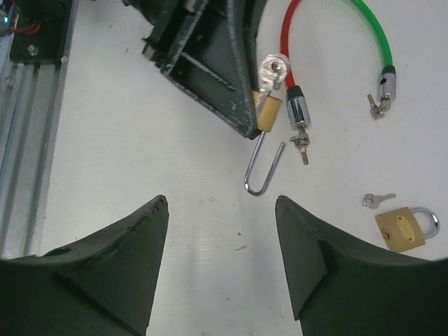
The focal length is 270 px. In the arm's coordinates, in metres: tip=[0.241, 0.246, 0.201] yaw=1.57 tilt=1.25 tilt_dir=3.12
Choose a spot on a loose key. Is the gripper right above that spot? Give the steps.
Loose key: pixel (377, 200)
Where the gripper would land: (212, 241)
Gap right in the picture ≈ 0.211 m
Gap up in the picture ≈ 0.053 m
Picture right, in the arm's axes = (cos(yaw), sin(yaw)) = (cos(1.57), sin(1.57)) = (0.001, 1.000)
Picture up, in the arm's axes = (-sin(yaw), cos(yaw)) = (-1.000, 0.001)
Move = gap right × picture right + gap up × picture up = 0.211 × (0.001, 1.000) + 0.053 × (-1.000, 0.001) = (-0.053, 0.211) m
Goal = tip + move = (0.241, 0.246) + (-0.053, 0.211) = (0.188, 0.457) m
Length of the move = √((-0.053)² + 0.211²) = 0.218 m
Lined up (within 0.02 m)? 0.218 ≥ 0.02, so no
